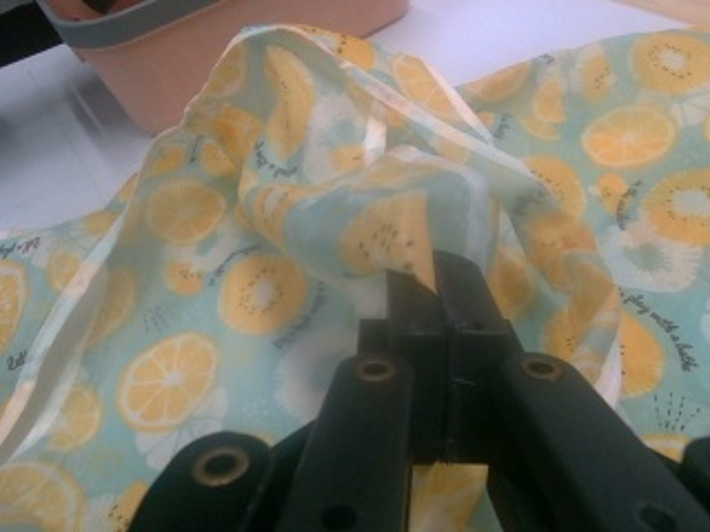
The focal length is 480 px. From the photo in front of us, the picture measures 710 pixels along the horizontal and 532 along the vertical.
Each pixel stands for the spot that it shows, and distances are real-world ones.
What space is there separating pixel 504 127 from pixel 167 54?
216mm

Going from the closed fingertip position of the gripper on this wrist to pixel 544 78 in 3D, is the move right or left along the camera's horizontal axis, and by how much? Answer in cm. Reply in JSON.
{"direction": "right", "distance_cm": 10.0}

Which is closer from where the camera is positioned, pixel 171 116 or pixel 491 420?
pixel 491 420

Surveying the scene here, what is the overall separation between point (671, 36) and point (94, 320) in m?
0.35

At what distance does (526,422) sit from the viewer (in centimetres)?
6.1

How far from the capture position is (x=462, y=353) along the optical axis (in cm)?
8.2

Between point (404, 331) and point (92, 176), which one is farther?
point (92, 176)

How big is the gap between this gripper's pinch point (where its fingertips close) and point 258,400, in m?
0.12

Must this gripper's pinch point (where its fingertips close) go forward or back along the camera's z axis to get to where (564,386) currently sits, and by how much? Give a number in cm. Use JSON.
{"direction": "back", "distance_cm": 4.5}

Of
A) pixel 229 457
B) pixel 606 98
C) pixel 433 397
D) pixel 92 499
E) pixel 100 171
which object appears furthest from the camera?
pixel 100 171

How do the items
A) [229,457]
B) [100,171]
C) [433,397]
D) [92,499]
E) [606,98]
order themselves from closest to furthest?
[229,457], [433,397], [92,499], [606,98], [100,171]

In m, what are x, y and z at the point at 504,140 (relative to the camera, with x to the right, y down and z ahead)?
(0.088, -0.073, 0.276)

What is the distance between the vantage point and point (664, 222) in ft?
0.71

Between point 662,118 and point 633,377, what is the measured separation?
15.6 centimetres

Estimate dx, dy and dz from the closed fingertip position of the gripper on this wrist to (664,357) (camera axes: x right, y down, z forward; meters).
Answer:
(0.106, 0.030, 0.070)

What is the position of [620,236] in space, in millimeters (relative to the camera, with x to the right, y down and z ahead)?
(127, -14, 223)

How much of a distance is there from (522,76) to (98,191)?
0.28 meters

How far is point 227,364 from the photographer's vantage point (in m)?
0.22

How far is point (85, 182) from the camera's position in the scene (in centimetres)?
33.9

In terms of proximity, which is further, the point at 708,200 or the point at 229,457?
the point at 708,200

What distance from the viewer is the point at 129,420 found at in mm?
214

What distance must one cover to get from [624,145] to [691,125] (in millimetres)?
33

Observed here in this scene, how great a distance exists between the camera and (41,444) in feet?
0.70

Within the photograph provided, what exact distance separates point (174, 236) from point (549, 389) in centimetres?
22.6

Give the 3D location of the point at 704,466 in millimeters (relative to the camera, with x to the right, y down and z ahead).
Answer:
(41, 24, 53)

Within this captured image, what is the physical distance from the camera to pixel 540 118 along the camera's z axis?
28.2 cm

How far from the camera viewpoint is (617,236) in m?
0.22
